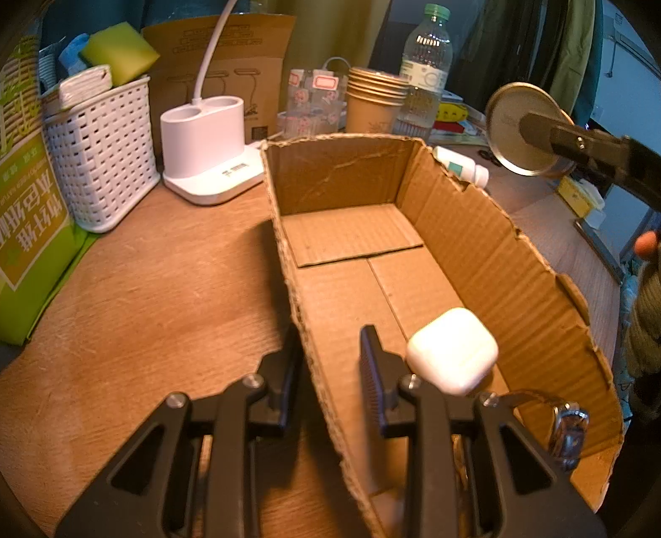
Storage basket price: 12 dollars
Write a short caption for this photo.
Gripper jaws reach toward an open cardboard box on a cluttered wooden table.

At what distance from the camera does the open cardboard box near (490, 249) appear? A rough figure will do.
around 14cm

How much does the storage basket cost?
12 dollars

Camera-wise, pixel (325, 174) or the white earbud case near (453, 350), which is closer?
the white earbud case near (453, 350)

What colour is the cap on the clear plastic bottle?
The bottle's cap is green.

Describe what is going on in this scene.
An open cardboard box sits on a wooden table with a small white rounded case and a shiny metal item inside it, and dark gripper jaws are in the foreground. Behind it are a plastic bottle, stacked paper cups, a white device with a cable and a white woven basket. On the right, another dark gripper arm holds a round metallic object.

